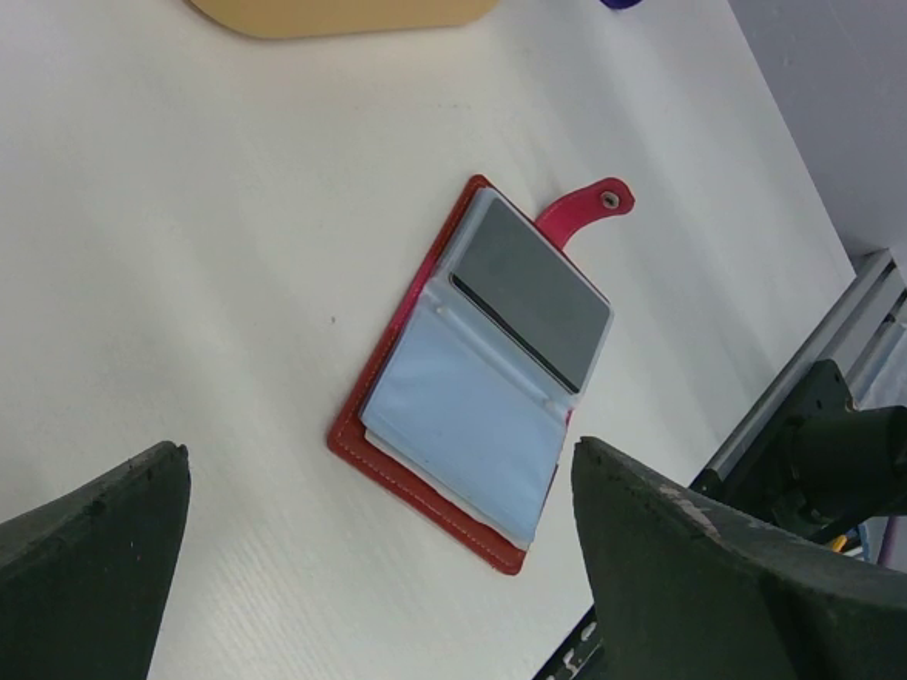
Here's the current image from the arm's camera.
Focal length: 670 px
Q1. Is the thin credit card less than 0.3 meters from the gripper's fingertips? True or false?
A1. True.

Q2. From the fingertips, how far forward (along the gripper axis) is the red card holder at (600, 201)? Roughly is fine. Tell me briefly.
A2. Still 0.19 meters.

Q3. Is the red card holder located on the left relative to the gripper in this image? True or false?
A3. False.

